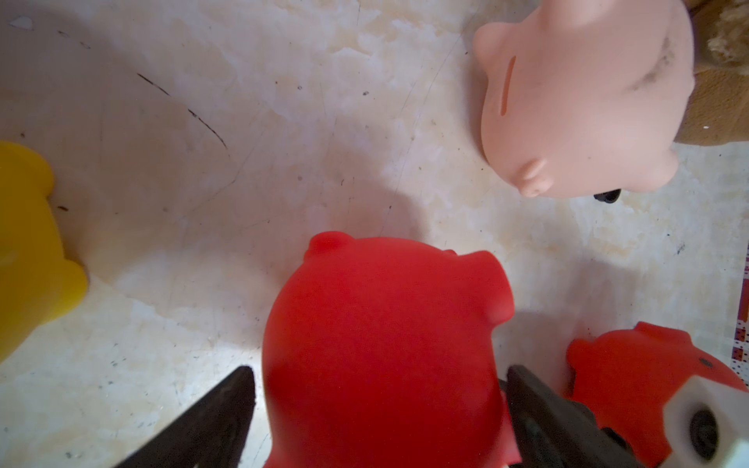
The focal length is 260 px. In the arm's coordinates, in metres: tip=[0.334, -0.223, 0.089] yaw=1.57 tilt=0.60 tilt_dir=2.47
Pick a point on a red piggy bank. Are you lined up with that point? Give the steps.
Red piggy bank: at (383, 394)
Going straight down, the gripper lands at: (378, 380)
Gap right in the picture ≈ -0.007 m
Gap up in the picture ≈ 0.007 m (measured in the arm's xy plane; from this camera angle, the point appears below the landing spot)
Picture right, in the arm's axes = (cos(yaw), sin(yaw)) = (cos(1.57), sin(1.57)) = (0.001, 1.000)
Picture up, in the arm's axes = (-sin(yaw), cos(yaw)) = (-1.000, 0.001)
Move = gap right × picture right + gap up × picture up = -0.007 × (0.001, 1.000) + 0.007 × (-1.000, 0.001) = (-0.007, -0.007) m
Goal = tip + move = (0.334, -0.223) + (-0.007, -0.007) = (0.327, -0.230) m
Length of the move = √((-0.007)² + (-0.007)²) = 0.010 m
Lined up (within 0.02 m)? 0.010 < 0.02, so yes
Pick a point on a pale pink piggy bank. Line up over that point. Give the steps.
Pale pink piggy bank: at (589, 70)
Going straight down, the gripper lands at: (378, 380)
Gap right in the picture ≈ 0.105 m
Gap up in the picture ≈ 0.121 m
Picture right, in the arm's axes = (cos(yaw), sin(yaw)) = (cos(1.57), sin(1.57)) = (0.001, 1.000)
Picture up, in the arm's axes = (-sin(yaw), cos(yaw)) = (-1.000, 0.001)
Move = gap right × picture right + gap up × picture up = 0.105 × (0.001, 1.000) + 0.121 × (-1.000, 0.001) = (-0.121, 0.105) m
Goal = tip + move = (0.334, -0.223) + (-0.121, 0.105) = (0.213, -0.118) m
Length of the move = √((-0.121)² + 0.105²) = 0.160 m
Lined up before moving (within 0.02 m)? 0.160 ≥ 0.02, so no
